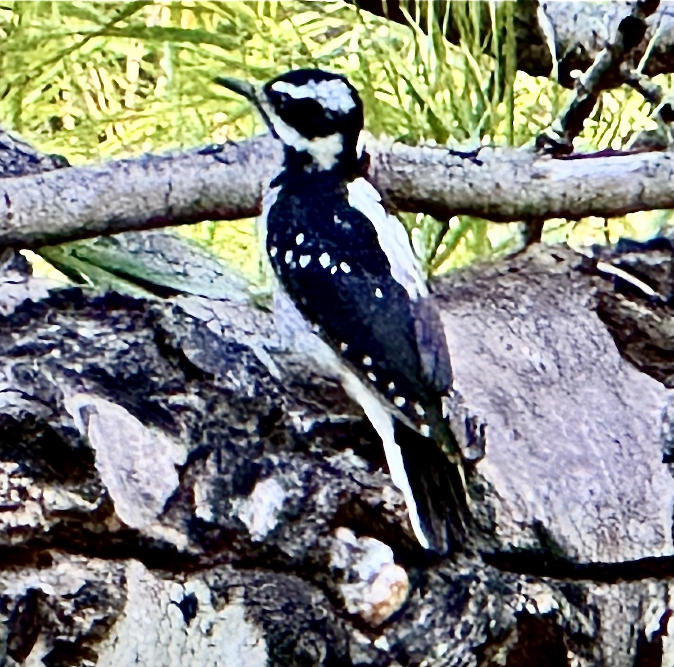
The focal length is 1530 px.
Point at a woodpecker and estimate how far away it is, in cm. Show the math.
Pixel: (360, 292)
Endpoints: (282, 76), (454, 548)
Size in the image = sqrt((454 - 282)^2 + (548 - 76)^2) = 502 px
Real size ≈ 20.0 cm
Depth = focal length * real size / size in the image = 1530 * 20.0 / 502 = 61.0 cm
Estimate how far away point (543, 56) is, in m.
0.646
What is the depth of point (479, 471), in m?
0.633
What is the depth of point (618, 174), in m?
0.649
